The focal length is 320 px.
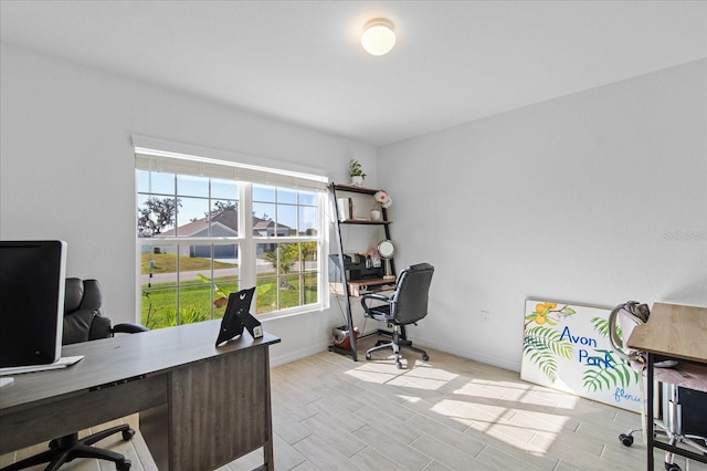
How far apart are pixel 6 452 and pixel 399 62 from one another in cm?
272

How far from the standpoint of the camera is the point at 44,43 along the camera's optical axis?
6.65ft

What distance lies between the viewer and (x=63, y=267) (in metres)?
1.16

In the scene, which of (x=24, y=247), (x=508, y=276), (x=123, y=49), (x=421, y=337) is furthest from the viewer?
(x=421, y=337)

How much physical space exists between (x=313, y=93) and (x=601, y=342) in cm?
316

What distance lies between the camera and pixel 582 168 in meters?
2.75

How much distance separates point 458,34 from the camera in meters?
1.96

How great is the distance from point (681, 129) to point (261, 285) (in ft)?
12.2

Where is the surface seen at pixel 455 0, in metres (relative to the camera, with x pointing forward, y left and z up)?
(1.68, -0.53, 1.23)

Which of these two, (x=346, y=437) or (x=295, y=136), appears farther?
(x=295, y=136)

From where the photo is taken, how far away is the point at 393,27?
189 centimetres

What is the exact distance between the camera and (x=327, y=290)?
3828 millimetres

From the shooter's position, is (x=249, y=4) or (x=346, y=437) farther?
(x=346, y=437)

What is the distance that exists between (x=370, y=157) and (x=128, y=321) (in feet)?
10.5

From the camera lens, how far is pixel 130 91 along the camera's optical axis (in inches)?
97.1

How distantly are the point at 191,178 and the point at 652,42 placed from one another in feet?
11.6

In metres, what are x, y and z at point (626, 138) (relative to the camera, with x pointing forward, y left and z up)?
(2.54, -2.17, 0.77)

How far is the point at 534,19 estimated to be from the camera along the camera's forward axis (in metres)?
1.83

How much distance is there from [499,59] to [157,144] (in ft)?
8.71

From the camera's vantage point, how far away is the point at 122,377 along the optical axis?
125cm

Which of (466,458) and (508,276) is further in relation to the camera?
(508,276)

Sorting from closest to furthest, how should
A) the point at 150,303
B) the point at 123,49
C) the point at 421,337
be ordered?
1. the point at 123,49
2. the point at 150,303
3. the point at 421,337

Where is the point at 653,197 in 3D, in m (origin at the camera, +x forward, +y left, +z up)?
(2.44, -2.29, 0.29)
